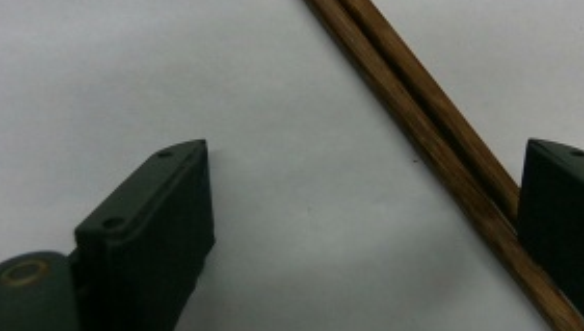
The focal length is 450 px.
the spot at pixel column 331, row 51 distance from viewpoint:
10.9 centimeters
depth of the spot at pixel column 127, row 132:
10.4 centimeters
3D distance between the spot at pixel column 331, row 51 and the spot at pixel column 547, row 26:
6.1 centimeters
farther from camera (the spot at pixel column 194, row 177 vs the spot at pixel column 267, row 153):
the spot at pixel column 267, row 153
line length the spot at pixel column 194, row 177 to the spot at pixel column 127, row 132:
3.1 centimeters
